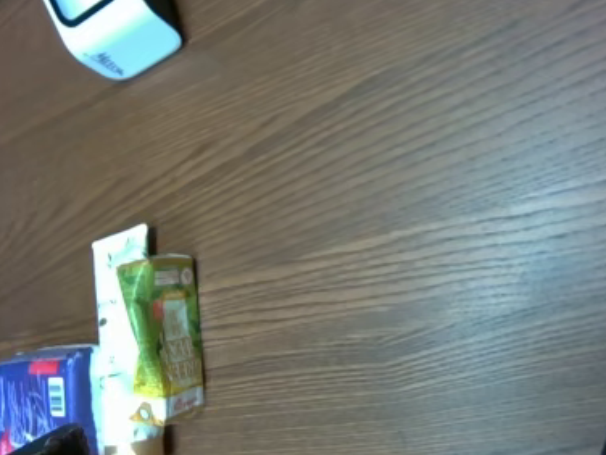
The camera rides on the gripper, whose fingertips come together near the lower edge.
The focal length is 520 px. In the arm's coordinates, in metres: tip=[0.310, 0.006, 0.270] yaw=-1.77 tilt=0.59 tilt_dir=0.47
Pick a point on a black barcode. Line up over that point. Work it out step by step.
Black barcode: at (53, 383)
Spot straight below the gripper: (503, 322)
Error right in the picture ≈ -0.368 m
Error up in the picture ≈ -0.062 m
Picture right, in the arm's axes = (cos(yaw), sin(yaw)) = (cos(-1.77), sin(-1.77)) = (-0.198, -0.980)
Picture up, in the arm's axes = (-sin(yaw), cos(yaw)) = (0.980, -0.198)
Move = error right * picture right + error up * picture up = -0.368 * (-0.198, -0.980) + (-0.062) * (0.980, -0.198) = (0.012, 0.373) m
Target = tip + move = (0.310, 0.006) + (0.012, 0.373) = (0.322, 0.379) m
Length of the move = sqrt(0.012^2 + 0.373^2) = 0.373 m
Already lined up (within 0.02 m)? 0.373 >= 0.02, so no
